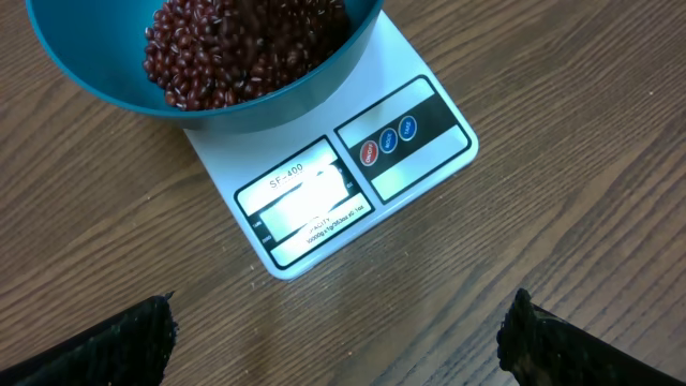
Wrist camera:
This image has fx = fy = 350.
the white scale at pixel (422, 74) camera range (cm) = 21.9
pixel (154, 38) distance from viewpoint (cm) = 20.6
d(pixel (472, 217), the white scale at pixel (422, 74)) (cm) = 9.5
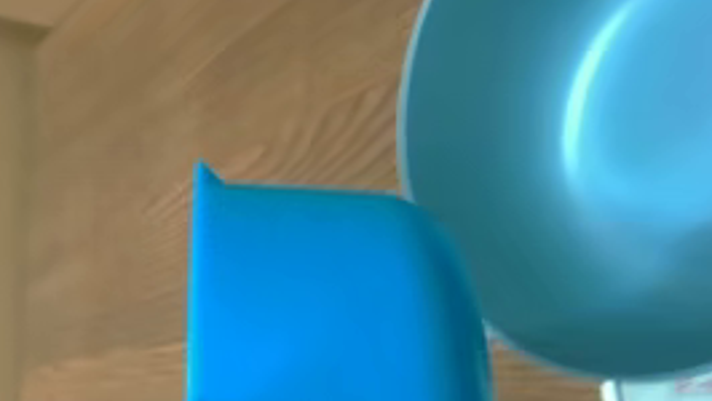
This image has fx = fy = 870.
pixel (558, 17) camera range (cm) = 33.0
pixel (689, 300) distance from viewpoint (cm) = 29.2
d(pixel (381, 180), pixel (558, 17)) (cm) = 17.2
